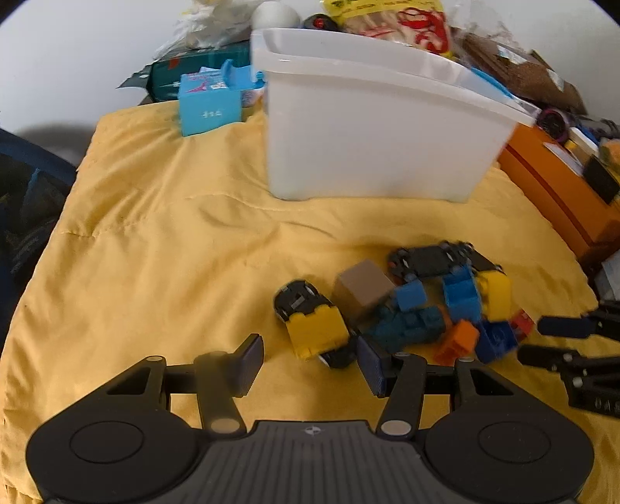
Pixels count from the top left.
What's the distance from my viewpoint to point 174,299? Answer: 18.1 cm
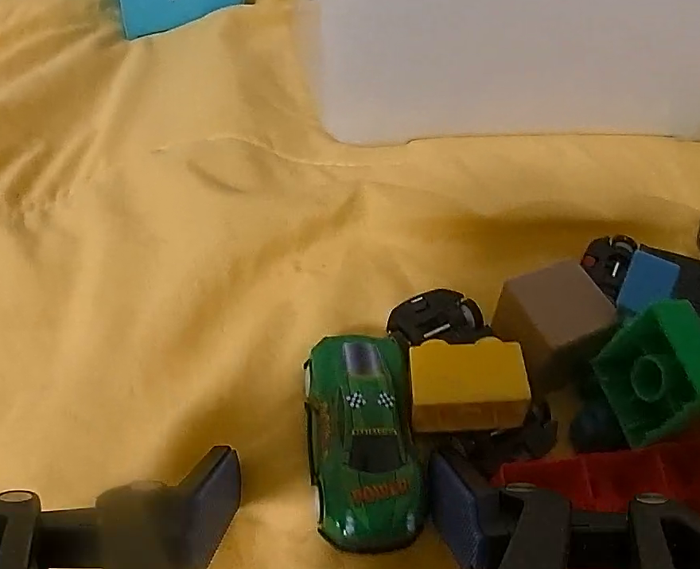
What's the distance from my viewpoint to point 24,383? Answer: 17.1 cm
